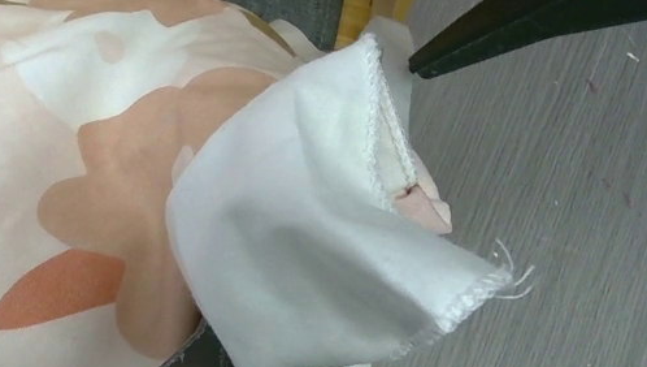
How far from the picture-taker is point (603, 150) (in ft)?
1.181

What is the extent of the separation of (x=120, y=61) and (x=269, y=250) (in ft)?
0.317

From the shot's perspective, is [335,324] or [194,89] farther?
[194,89]

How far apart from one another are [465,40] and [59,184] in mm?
106

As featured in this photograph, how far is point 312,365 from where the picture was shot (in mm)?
79

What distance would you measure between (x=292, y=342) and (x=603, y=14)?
0.094 metres

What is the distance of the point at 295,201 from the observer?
7.7 centimetres

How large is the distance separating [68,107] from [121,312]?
55mm

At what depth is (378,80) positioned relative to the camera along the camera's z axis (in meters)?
0.094

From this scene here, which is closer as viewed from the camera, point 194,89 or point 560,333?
point 194,89

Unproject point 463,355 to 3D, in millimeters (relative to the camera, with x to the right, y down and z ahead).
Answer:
(77, 95, 312)

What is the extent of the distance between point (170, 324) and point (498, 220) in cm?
25.9

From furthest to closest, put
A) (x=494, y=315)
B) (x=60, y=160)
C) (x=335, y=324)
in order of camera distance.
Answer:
(x=494, y=315), (x=60, y=160), (x=335, y=324)

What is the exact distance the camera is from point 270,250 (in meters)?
0.078

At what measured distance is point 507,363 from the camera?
12.38 inches

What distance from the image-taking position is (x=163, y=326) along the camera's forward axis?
116mm

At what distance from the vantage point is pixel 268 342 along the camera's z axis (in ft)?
0.265

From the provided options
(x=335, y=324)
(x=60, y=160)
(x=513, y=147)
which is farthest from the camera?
(x=513, y=147)

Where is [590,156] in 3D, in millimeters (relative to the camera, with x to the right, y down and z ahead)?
(160, -15, 357)

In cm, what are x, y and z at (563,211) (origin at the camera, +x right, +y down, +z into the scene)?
(14.0, 1.7, 34.5)

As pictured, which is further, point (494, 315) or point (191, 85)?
point (494, 315)

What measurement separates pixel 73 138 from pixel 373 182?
0.275ft

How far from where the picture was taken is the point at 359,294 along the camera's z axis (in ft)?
0.234
